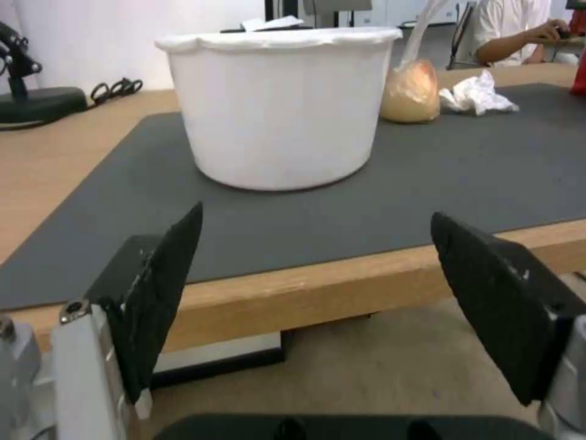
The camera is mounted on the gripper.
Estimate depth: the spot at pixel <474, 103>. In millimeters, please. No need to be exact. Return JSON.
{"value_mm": 425}
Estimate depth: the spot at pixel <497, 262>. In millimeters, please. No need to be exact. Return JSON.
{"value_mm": 87}
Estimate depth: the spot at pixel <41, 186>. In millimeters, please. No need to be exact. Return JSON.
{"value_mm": 292}
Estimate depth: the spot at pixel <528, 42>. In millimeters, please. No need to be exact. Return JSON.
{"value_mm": 1595}
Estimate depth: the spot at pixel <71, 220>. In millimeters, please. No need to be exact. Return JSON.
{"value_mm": 235}
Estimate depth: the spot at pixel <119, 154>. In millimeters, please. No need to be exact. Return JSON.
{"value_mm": 351}
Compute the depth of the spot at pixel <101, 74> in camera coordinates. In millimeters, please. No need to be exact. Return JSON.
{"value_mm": 761}
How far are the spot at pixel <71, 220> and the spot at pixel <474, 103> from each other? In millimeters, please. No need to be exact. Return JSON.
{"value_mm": 497}
